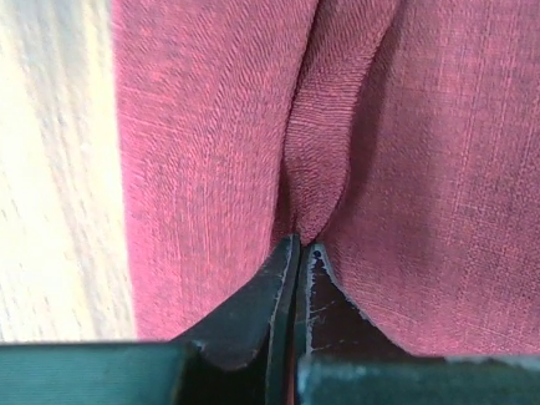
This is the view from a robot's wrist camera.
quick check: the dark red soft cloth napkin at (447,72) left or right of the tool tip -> Right.
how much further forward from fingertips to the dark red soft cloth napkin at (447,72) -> 2.5 cm.
